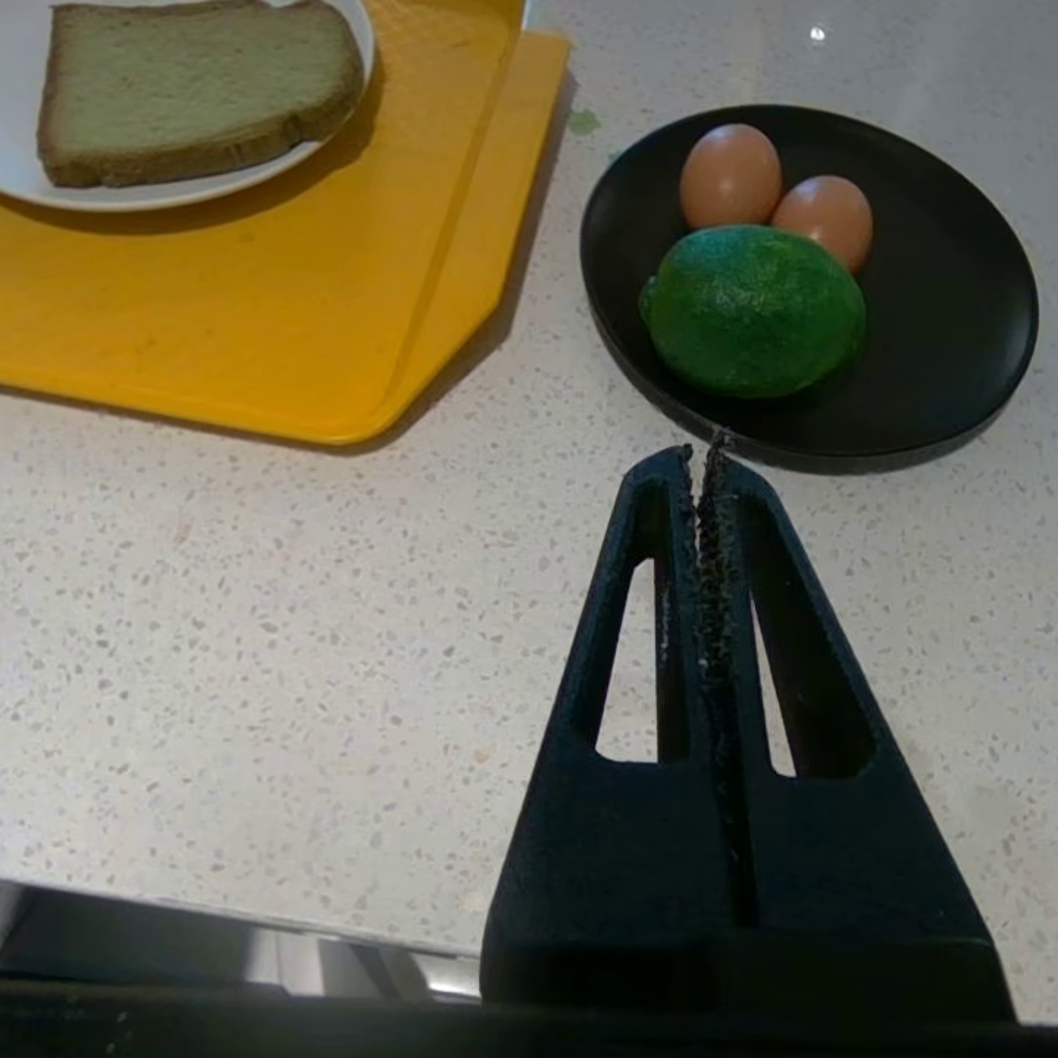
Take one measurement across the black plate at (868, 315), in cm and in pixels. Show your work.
True size ≈ 20.0 cm
Edges: (590, 197), (1020, 381)
Size in pixels = √((1020 − 590)² + (381 − 197)²) = 468 px
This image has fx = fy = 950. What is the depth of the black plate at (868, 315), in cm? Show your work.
Distance from the camera = focal length × true size / size in pixels = 950 × 20.0 / 468 = 40.6 cm
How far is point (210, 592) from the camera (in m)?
0.335
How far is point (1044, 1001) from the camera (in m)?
0.300
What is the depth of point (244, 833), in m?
0.299
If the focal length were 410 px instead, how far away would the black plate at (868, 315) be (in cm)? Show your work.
Distance from the camera = focal length × true size / size in pixels = 410 × 20.0 / 468 = 17.5 cm
